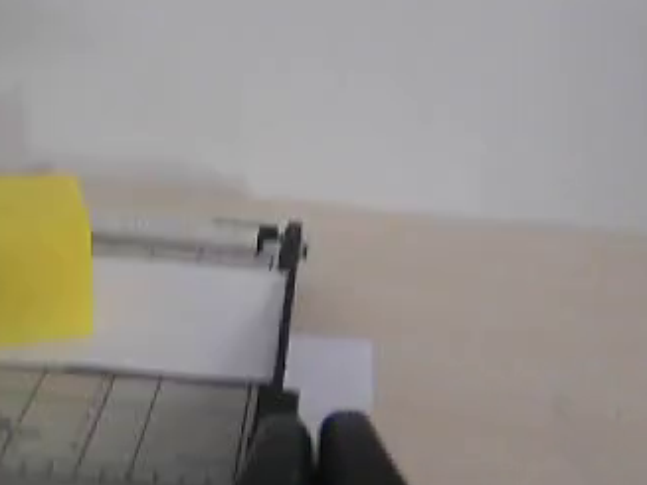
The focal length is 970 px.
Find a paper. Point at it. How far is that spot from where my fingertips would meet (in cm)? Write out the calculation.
Where the fingertips would meet: at (315, 480), depth ≈ 12.0 cm
Paper: at (16, 228), depth ≈ 42.8 cm
Ahead = object depth - fingertip depth = 42.8 - 12.0 = 30.8 cm
Right of the fingertips ≈ -13.2 cm
Down from the fingertips ≈ -2.9 cm
Distance = √(ahead² + right² + down²) = √(30.8² + (-13.2)² + (-2.9)²) = 33.6 cm
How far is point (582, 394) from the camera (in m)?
0.518
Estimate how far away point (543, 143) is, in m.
0.675
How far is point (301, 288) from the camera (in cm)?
59.9
